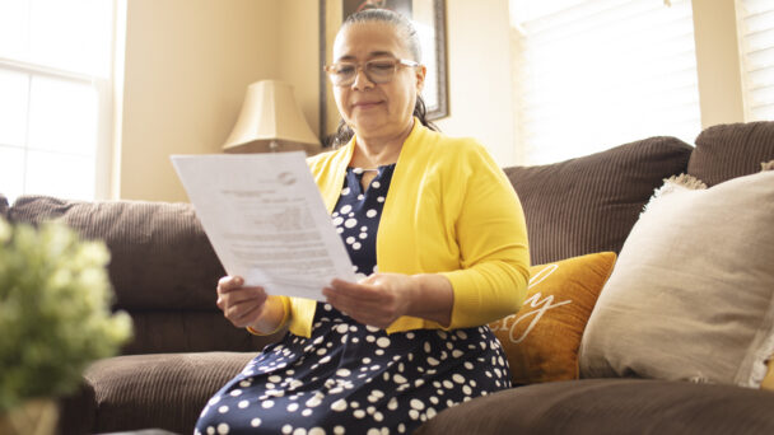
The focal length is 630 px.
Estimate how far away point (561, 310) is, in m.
1.27
